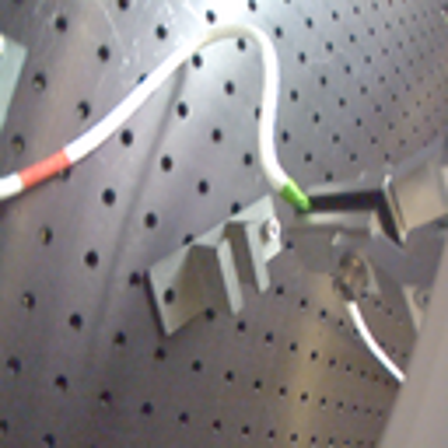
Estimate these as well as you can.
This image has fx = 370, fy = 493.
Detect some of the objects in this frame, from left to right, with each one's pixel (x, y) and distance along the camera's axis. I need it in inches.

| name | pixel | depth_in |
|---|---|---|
| gray metal bracket | [211, 271] | 7.5 |
| white cable | [369, 341] | 12.0 |

